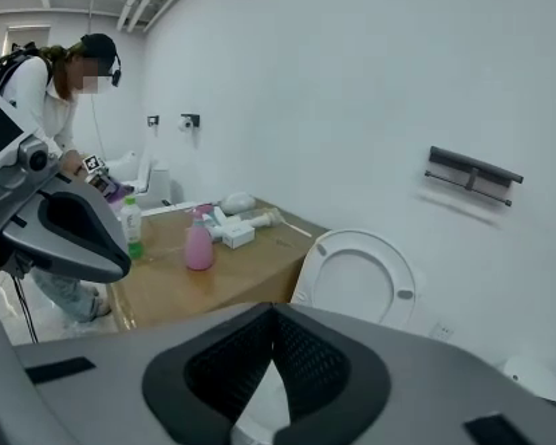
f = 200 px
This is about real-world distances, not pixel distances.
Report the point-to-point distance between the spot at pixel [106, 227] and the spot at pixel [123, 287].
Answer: 42.7 cm.
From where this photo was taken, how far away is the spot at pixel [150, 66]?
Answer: 210.7 cm.
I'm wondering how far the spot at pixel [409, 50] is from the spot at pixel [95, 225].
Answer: 93.9 cm.
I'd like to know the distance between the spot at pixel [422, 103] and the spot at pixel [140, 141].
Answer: 378.5 cm.
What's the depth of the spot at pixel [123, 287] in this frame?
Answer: 44.8 cm.
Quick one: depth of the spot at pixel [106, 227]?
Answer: 14.8 cm.
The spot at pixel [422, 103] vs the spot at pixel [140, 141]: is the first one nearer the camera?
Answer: Yep.
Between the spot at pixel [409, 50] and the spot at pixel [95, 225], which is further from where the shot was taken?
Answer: The spot at pixel [409, 50].
